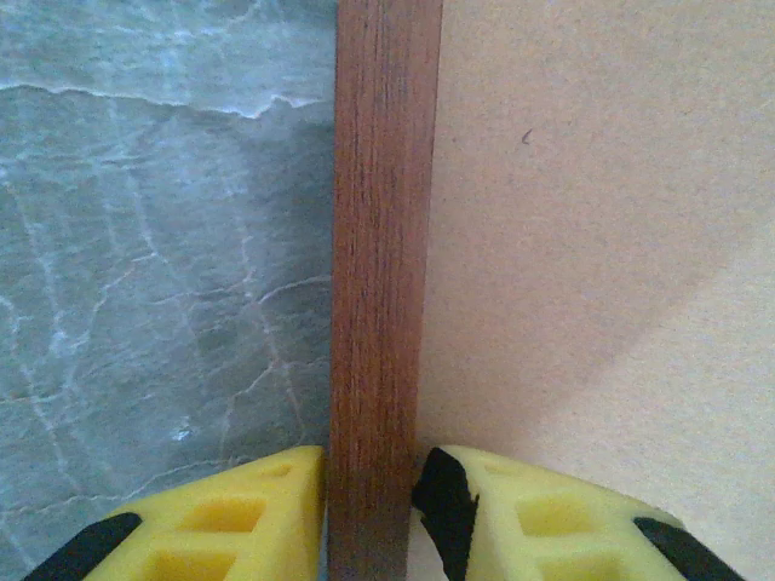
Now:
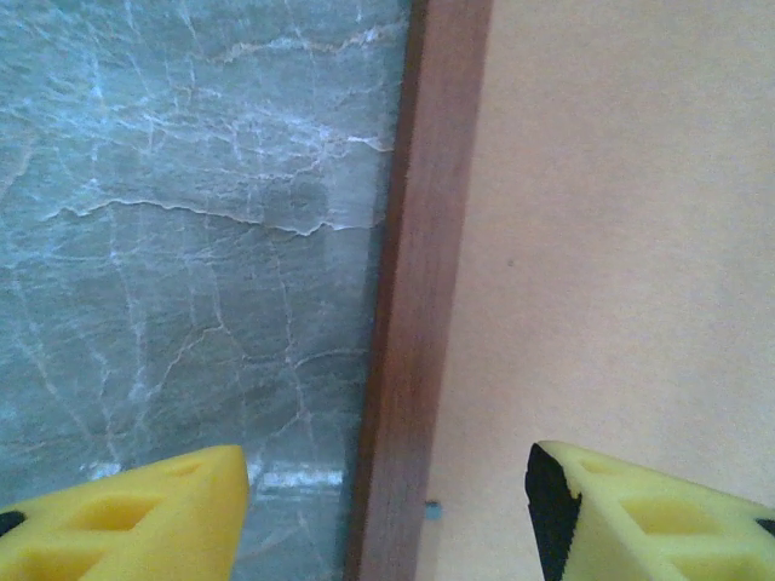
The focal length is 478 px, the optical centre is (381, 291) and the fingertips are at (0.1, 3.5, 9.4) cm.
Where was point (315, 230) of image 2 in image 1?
[266, 110]
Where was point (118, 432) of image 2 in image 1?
[44, 395]
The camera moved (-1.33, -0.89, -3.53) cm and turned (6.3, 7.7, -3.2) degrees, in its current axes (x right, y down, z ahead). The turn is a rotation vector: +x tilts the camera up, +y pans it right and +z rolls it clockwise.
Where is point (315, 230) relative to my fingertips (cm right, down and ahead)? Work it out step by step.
Match in image 1: (266, 110)
Lens distortion: small
With the camera's turn undone = (266, 110) rotated by (-6.3, -7.7, 3.2) degrees = (210, 154)
Shift in x = 210 - 315 = -105 px
Pixels from centre = 210 - 381 = -171 px
Depth = (focal length × move right - pixels from centre × move ahead) / shift = (478 × (-1.33) - (-171) × (-3.53)) / (-105) = (-635.74 - 603.63) / (-105) = -1239.37 / (-105) = 11.8 cm
Right of the camera = (x - centre x) × depth / focal length = (315 - 381) × 11.8 / 478 = -1.6 cm
Down from the camera = (y - centre y) × depth / focal length = (230 - 291) × 11.8 / 478 = -1.5 cm
From the fingertips = (right, down, depth) - fingertips = (-1.6, -1.5, 11.8) - (0.1, 3.5, 9.4) = (-1.7, -5.0, 2.4) cm
Between the fingers? no
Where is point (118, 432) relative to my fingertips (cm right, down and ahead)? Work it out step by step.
Match in image 1: (44, 395)
Lens distortion: small
With the camera's turn undone = (44, 395) rotated by (-6.3, -7.7, 3.2) degrees = (-84, 444)
Shift in x = -84 - 118 = -202 px
Pixels from centre = -84 - 381 = -465 px
Depth = (focal length × move right - pixels from centre × move ahead) / shift = (478 × (-1.33) - (-465) × (-3.53)) / (-202) = (-635.74 - 1641.45) / (-202) = -2277.19 / (-202) = 11.3 cm
Right of the camera = (x - centre x) × depth / focal length = (118 - 381) × 11.3 / 478 = -6.2 cm
Down from the camera = (y - centre y) × depth / focal length = (432 - 291) × 11.3 / 478 = 3.3 cm
From the fingertips = (right, down, depth) - fingertips = (-6.2, 3.3, 11.3) - (0.1, 3.5, 9.4) = (-6.3, -0.2, 1.9) cm
Between the fingers? no
